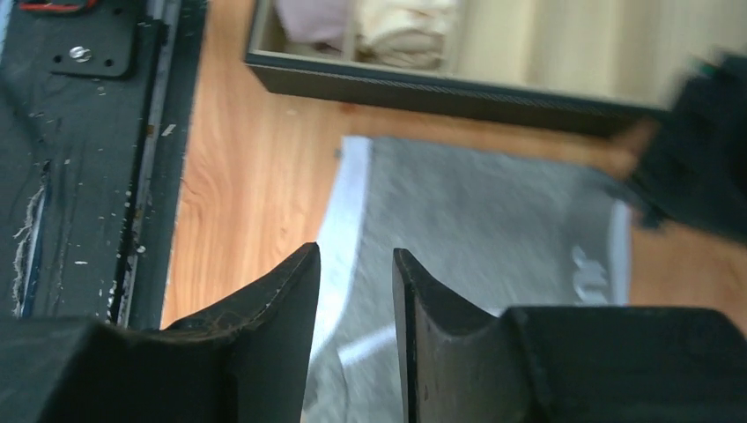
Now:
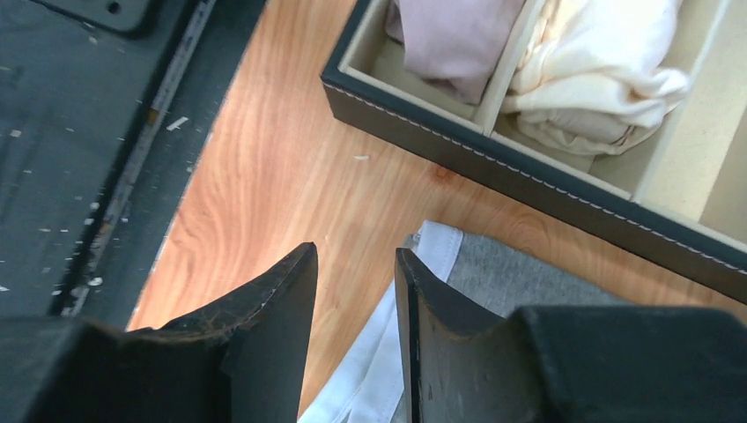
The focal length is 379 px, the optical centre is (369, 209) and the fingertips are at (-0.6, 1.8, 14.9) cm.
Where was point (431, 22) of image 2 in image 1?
[299, 9]
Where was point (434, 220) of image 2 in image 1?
[349, 135]
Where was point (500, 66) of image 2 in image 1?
[346, 22]
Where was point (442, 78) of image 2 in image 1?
[319, 42]
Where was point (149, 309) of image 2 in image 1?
[180, 250]
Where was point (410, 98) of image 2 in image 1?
[304, 57]
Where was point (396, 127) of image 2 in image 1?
[306, 82]
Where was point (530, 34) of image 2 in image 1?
out of view
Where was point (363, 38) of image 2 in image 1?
[264, 31]
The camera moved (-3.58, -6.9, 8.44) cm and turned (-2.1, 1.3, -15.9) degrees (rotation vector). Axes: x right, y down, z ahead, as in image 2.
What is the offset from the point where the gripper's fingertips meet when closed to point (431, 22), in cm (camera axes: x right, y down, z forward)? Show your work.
Same point in image 1: (299, 9)
Lens distortion: small
Without the rotation = (299, 9) rotated by (2.1, -1.3, 15.9) degrees = (350, -23)
Disparity in x = 350 - 431 = -81 px
Pixels from centre = 350 - 369 = -19 px
Depth = (focal length * move right - pixels from centre * move ahead) / disparity = (379 * (-3.58) - (-19) * 8.44) / (-81) = (-1356.82 - (-160.36)) / (-81) = -1196.46 / (-81) = 14.8 cm
Right of the camera = (x - centre x) * depth / focal length = (431 - 369) * 14.8 / 379 = 2.4 cm
Down from the camera = (y - centre y) * depth / focal length = (22 - 209) * 14.8 / 379 = -7.3 cm
Offset = (right, down, depth) - fingertips = (2.4, -7.3, 14.8) - (-0.6, 1.8, 14.9) = (3.0, -9.1, -0.1) cm
Between the fingers? no
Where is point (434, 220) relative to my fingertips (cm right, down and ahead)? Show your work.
Same point in image 1: (349, 135)
Lens distortion: small
Without the rotation = (349, 135) rotated by (2.1, -1.3, 15.9) degrees = (363, 117)
Disparity in y = 117 - 220 = -103 px
Pixels from centre = 117 - 209 = -92 px
Depth = (focal length * move down - pixels from centre * move ahead) / disparity = (379 * (-6.9) - (-92) * 8.44) / (-103) = (-2615.1 - (-776.48)) / (-103) = -1838.62 / (-103) = 17.9 cm
Right of the camera = (x - centre x) * depth / focal length = (434 - 369) * 17.9 / 379 = 3.1 cm
Down from the camera = (y - centre y) * depth / focal length = (220 - 209) * 17.9 / 379 = 0.5 cm
Offset = (right, down, depth) - fingertips = (3.1, 0.5, 17.9) - (-0.6, 1.8, 14.9) = (3.7, -1.3, 3.0) cm
Between the fingers? no
